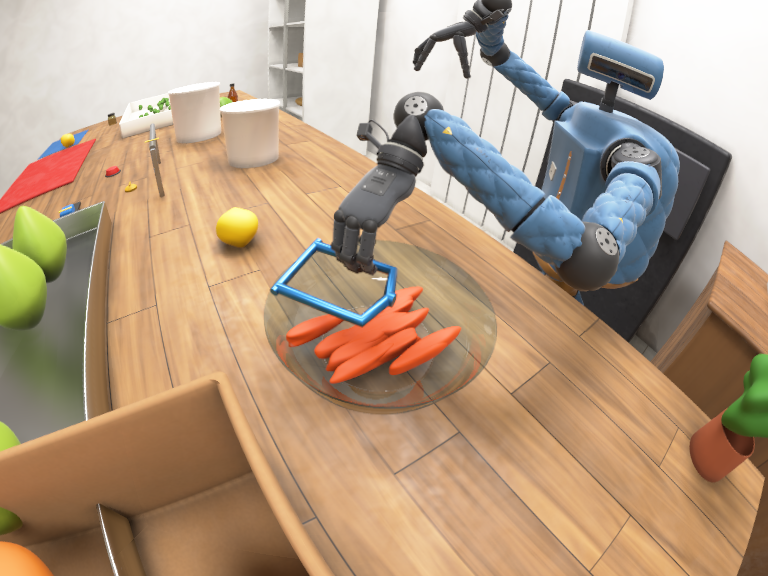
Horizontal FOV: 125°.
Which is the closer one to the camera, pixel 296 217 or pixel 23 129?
pixel 296 217

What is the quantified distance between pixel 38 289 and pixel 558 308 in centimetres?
108.7

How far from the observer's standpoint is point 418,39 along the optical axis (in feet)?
8.504

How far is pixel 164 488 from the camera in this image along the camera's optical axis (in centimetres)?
31.2

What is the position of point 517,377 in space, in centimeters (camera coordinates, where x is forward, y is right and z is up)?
(56.8, 23.2, -15.6)

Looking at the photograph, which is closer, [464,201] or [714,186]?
[714,186]

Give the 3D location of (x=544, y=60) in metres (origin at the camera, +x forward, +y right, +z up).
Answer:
(1.707, 0.999, 1.417)

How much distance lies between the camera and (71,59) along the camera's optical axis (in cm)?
247.9

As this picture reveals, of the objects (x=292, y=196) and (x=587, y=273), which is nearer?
(x=587, y=273)

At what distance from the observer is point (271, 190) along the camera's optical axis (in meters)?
1.026

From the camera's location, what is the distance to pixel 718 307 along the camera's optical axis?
0.623m

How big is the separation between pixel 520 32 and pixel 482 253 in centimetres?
191.9

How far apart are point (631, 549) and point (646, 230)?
26.44 inches

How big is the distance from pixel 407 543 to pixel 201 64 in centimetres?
537.3

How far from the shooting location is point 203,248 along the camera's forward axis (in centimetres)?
77.2

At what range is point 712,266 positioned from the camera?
4.390 ft

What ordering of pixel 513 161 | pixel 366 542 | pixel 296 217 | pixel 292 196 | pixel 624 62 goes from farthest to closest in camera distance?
1. pixel 513 161
2. pixel 292 196
3. pixel 296 217
4. pixel 624 62
5. pixel 366 542

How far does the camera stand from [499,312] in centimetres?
69.2

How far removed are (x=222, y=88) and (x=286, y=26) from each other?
1.850 meters

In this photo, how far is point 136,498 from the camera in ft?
0.958

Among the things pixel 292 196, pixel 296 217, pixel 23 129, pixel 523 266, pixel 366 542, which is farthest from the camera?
pixel 23 129

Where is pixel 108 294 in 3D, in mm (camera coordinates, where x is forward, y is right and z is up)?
(619, -618, -15)

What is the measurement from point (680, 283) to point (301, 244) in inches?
81.40
